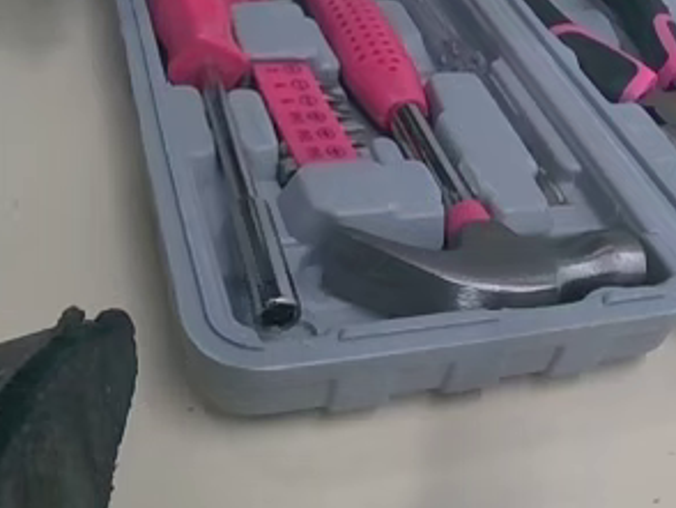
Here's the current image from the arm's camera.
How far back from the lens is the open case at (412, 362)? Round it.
Estimated at 0.18 m.
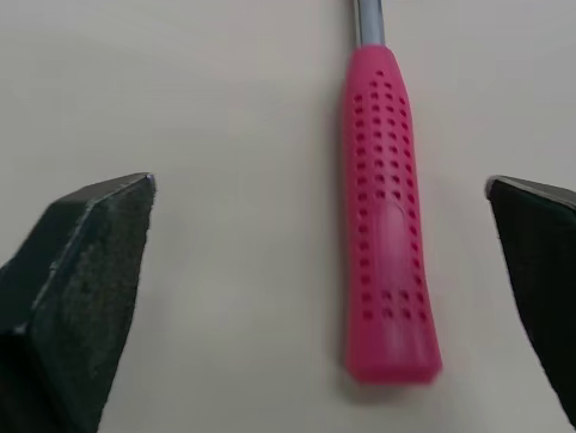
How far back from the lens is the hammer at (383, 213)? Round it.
Estimated at 0.12 m.
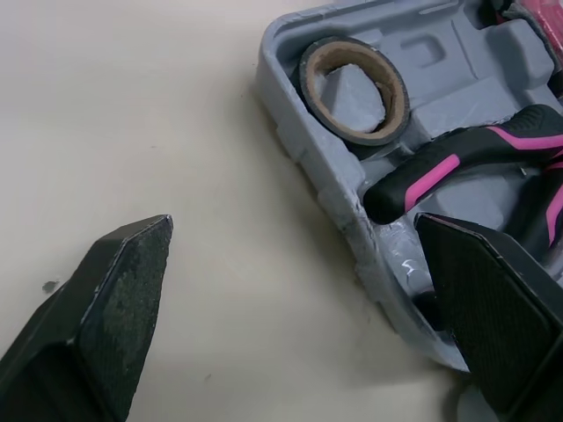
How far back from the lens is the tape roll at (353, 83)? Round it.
Estimated at 0.11 m.
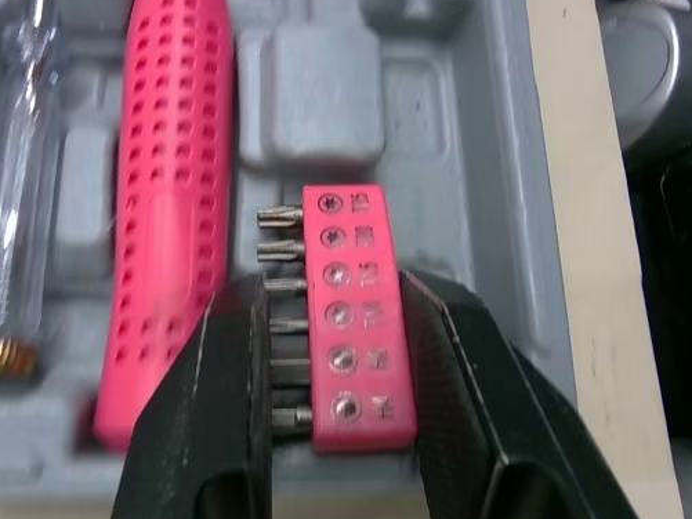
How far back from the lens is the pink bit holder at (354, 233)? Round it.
Estimated at 0.10 m.
